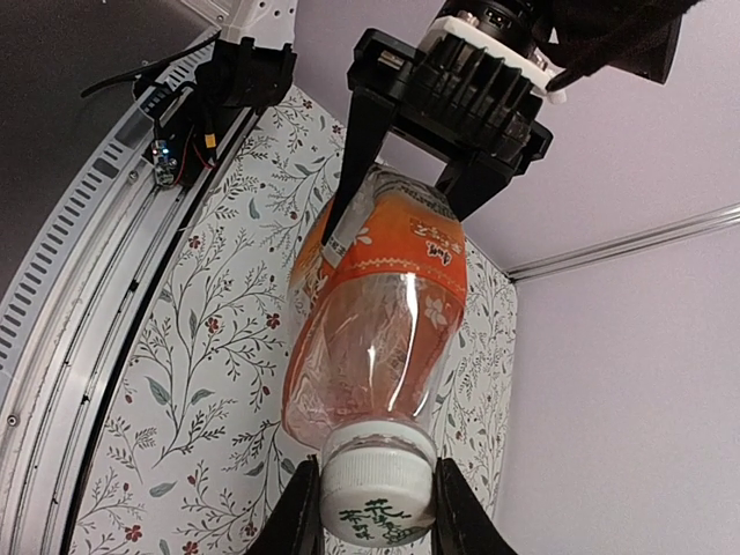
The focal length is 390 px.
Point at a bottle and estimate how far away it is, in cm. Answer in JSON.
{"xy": [376, 295], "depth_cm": 11.5}
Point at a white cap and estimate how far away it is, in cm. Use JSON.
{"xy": [376, 485], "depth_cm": 7.5}
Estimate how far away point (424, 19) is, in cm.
47.7
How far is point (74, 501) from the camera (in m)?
0.247
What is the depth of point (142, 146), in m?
0.374
